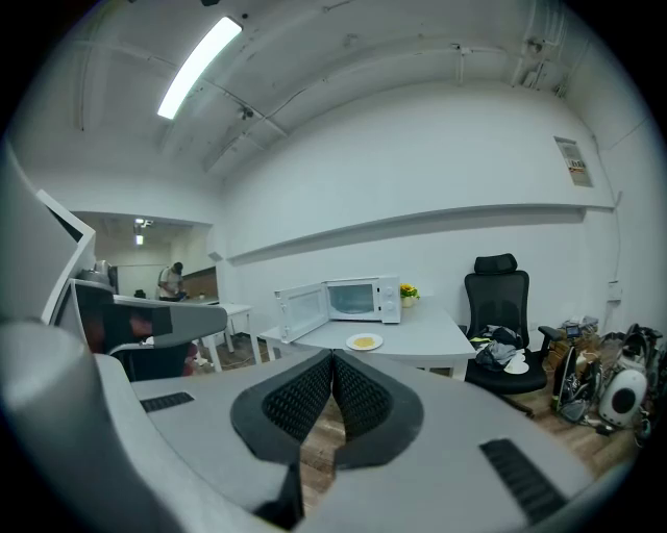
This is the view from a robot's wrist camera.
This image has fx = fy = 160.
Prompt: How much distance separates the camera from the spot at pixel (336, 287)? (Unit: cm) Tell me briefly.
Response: Approximately 114 centimeters.

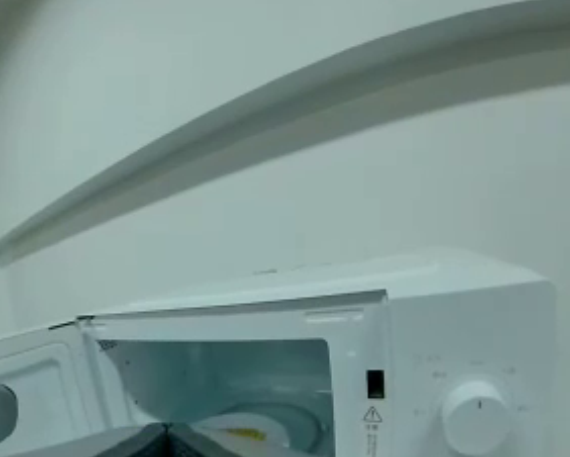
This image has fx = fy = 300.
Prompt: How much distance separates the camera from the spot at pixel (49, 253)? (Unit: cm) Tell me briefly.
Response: Approximately 142 centimeters.

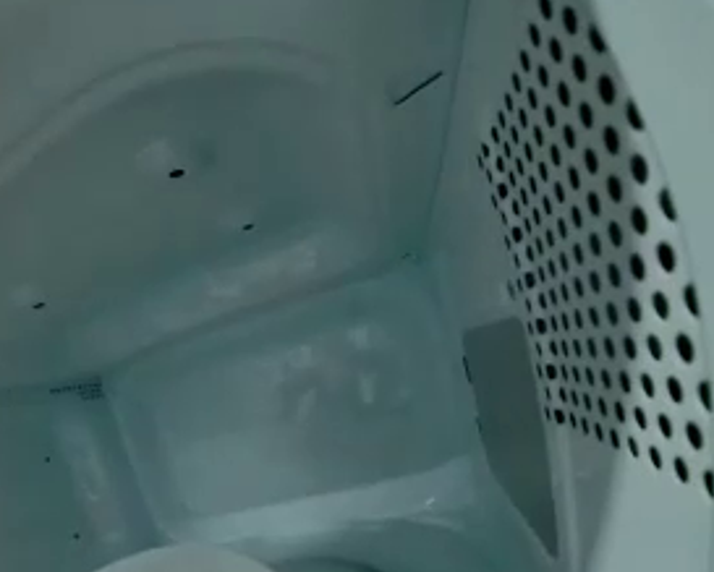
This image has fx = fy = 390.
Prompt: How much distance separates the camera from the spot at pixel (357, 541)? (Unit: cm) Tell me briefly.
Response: Approximately 23 centimeters.

